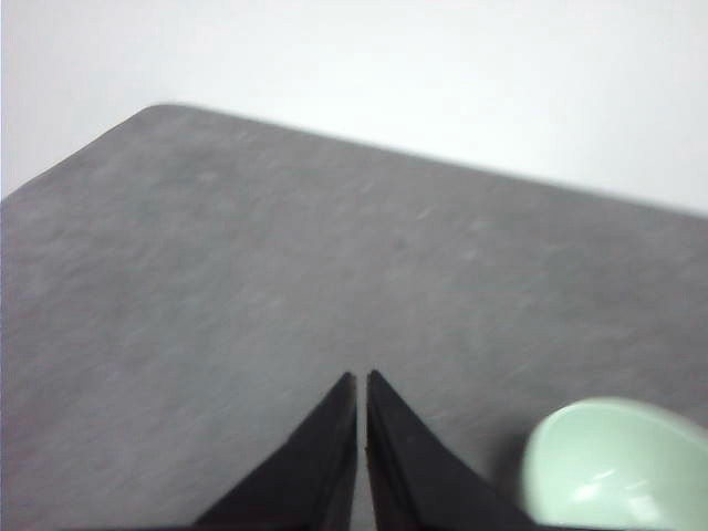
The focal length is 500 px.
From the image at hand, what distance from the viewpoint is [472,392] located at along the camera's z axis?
344mm

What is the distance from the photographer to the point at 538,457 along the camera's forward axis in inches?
9.93

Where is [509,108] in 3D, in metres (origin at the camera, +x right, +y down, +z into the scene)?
(0.205, -0.219, 0.702)

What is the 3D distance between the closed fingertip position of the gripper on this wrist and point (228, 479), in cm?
16.8

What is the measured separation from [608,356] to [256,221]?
1.089ft

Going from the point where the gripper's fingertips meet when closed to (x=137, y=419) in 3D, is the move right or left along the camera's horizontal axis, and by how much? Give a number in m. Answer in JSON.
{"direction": "left", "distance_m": 0.122}

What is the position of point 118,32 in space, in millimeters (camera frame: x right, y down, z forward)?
(-316, -303, 654)

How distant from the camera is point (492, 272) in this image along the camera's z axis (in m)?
0.49

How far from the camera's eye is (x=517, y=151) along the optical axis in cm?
73.2

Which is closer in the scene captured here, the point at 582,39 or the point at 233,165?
the point at 233,165

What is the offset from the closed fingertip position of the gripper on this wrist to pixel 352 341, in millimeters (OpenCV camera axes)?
(-8, 25, 240)

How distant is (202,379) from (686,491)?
0.28 meters

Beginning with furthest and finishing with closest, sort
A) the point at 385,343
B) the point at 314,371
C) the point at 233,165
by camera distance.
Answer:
1. the point at 233,165
2. the point at 385,343
3. the point at 314,371

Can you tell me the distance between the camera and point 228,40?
0.66 m

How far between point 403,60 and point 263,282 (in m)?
0.41

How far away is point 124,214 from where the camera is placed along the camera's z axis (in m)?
0.44

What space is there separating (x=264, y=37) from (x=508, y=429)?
56.8cm

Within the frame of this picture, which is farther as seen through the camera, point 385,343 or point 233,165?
point 233,165

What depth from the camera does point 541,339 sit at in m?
0.41

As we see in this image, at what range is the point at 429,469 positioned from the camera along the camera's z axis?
79 mm

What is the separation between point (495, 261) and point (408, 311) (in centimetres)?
14.8

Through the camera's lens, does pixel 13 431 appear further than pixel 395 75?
No

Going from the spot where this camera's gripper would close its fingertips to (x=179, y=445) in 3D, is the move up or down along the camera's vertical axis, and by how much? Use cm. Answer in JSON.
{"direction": "down", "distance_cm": 6.5}

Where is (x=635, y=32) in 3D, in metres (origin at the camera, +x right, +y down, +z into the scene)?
(0.351, -0.300, 0.648)

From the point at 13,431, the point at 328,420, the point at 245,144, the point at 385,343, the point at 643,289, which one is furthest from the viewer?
the point at 245,144

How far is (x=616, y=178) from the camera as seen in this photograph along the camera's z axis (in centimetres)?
75.4

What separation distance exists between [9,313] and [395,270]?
290 mm
